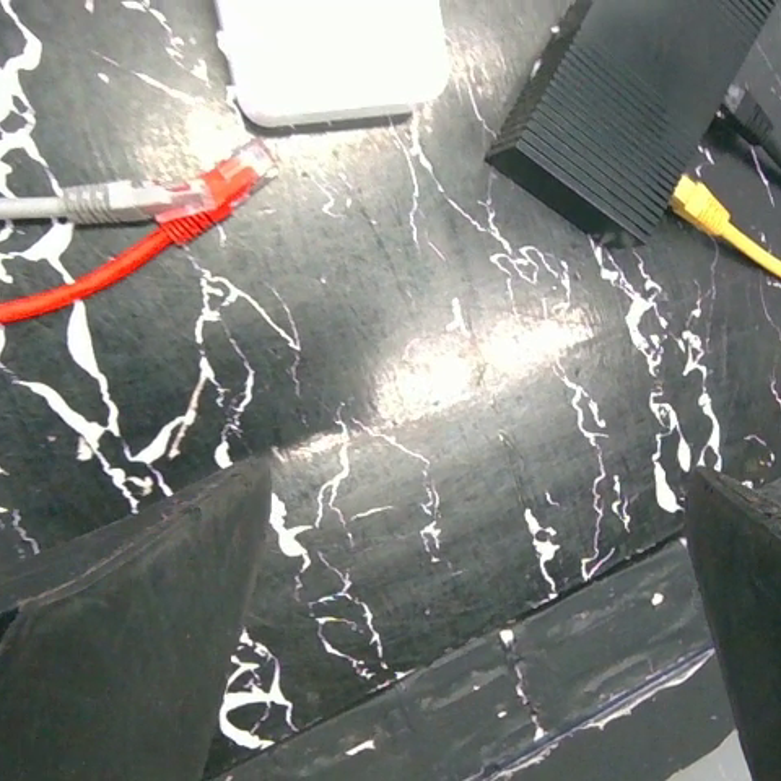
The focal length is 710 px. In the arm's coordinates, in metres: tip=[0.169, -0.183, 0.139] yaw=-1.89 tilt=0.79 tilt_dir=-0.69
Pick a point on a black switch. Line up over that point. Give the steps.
Black switch: at (620, 106)
Going straight down, the gripper lands at: (360, 395)
Offset right in the picture ≈ 0.095 m
Offset up in the picture ≈ 0.108 m
Picture right, in the arm's axes = (cos(yaw), sin(yaw)) = (cos(-1.89), sin(-1.89)) = (-0.314, -0.949)
Picture up, in the arm's axes = (-sin(yaw), cos(yaw)) = (0.949, -0.314)
Move = offset right * picture right + offset up * picture up = 0.095 * (-0.314, -0.949) + 0.108 * (0.949, -0.314) = (0.073, -0.124) m
New position = tip + move = (0.169, -0.183) + (0.073, -0.124) = (0.242, -0.307) m
Distance to move = sqrt(0.073^2 + (-0.124)^2) = 0.144 m
Lined up before moving (within 0.02 m)? 0.144 >= 0.02, so no
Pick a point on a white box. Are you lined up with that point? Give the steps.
White box: at (329, 57)
Going straight down, the gripper lands at: (360, 395)
Offset right in the picture ≈ -0.012 m
Offset up in the picture ≈ 0.114 m
Picture right, in the arm's axes = (cos(yaw), sin(yaw)) = (cos(-1.89), sin(-1.89)) = (-0.314, -0.949)
Picture up, in the arm's axes = (-sin(yaw), cos(yaw)) = (0.949, -0.314)
Move = offset right * picture right + offset up * picture up = -0.012 * (-0.314, -0.949) + 0.114 * (0.949, -0.314) = (0.112, -0.024) m
New position = tip + move = (0.169, -0.183) + (0.112, -0.024) = (0.281, -0.207) m
Distance to move = sqrt(0.112^2 + (-0.024)^2) = 0.115 m
Lined up (within 0.02 m)? 0.115 >= 0.02, so no
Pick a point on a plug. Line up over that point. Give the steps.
Plug: at (697, 205)
Going straight down, the gripper lands at: (360, 395)
Offset right in the picture ≈ 0.136 m
Offset up in the picture ≈ 0.075 m
Picture right, in the arm's axes = (cos(yaw), sin(yaw)) = (cos(-1.89), sin(-1.89)) = (-0.314, -0.949)
Picture up, in the arm's axes = (-sin(yaw), cos(yaw)) = (0.949, -0.314)
Move = offset right * picture right + offset up * picture up = 0.136 * (-0.314, -0.949) + 0.075 * (0.949, -0.314) = (0.028, -0.153) m
New position = tip + move = (0.169, -0.183) + (0.028, -0.153) = (0.197, -0.336) m
Distance to move = sqrt(0.028^2 + (-0.153)^2) = 0.156 m
Lined up before moving (within 0.02 m)? 0.156 >= 0.02, so no
